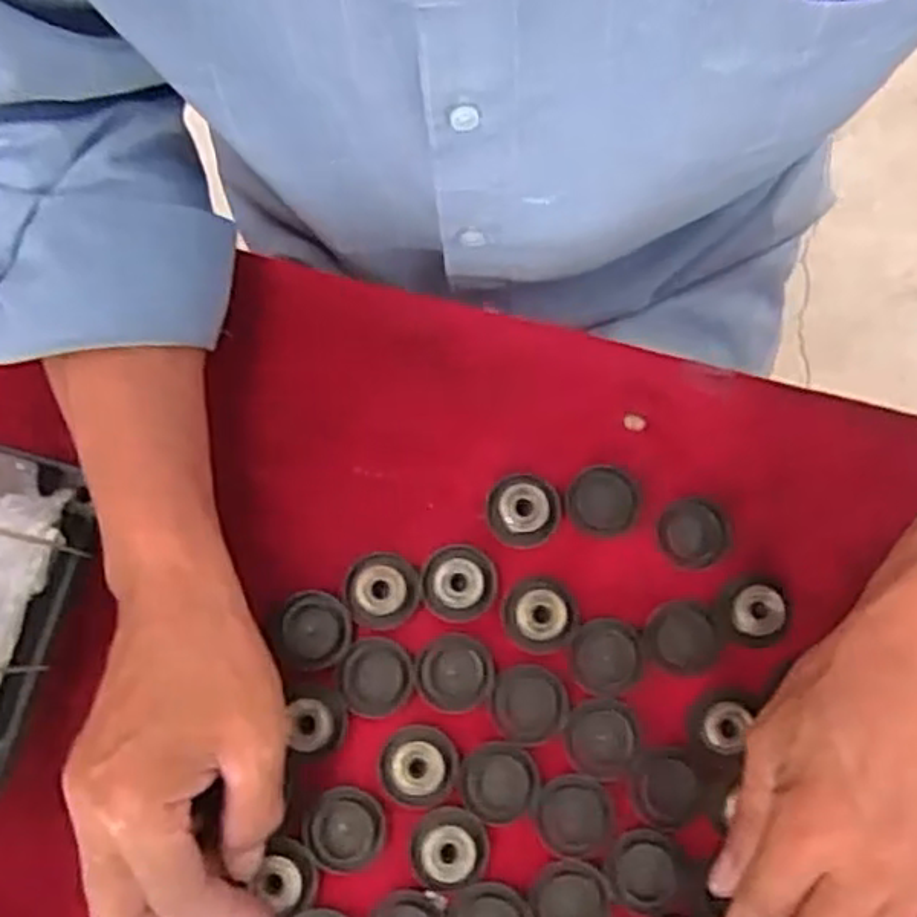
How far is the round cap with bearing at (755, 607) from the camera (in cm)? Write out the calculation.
Opposite edges: (719, 610), (790, 610)
Real span ≈ 3.1 cm
Span in pixels = 790 - 719 = 71 px
Focal length ≈ 930 px
Distance = focal length * real span / span in pixels = 930 * 3.1 / 71 = 40.6 cm
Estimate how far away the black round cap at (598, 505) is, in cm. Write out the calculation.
Opposite edges: (566, 500), (639, 500)
Real span ≈ 3.3 cm
Span in pixels = 639 - 566 = 73 px
Distance = focal length * real span / span in pixels = 930 * 3.3 / 73 = 42.0 cm
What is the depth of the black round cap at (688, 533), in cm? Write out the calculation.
Opposite edges: (657, 533), (728, 533)
Real span ≈ 3.2 cm
Span in pixels = 728 - 657 = 71 px
Distance = focal length * real span / span in pixels = 930 * 3.2 / 71 = 41.9 cm
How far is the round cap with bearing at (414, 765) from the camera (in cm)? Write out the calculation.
Opposite edges: (419, 725), (419, 805)
Real span ≈ 3.4 cm
Span in pixels = 805 - 725 = 80 px
Distance = focal length * real span / span in pixels = 930 * 3.4 / 80 = 39.5 cm
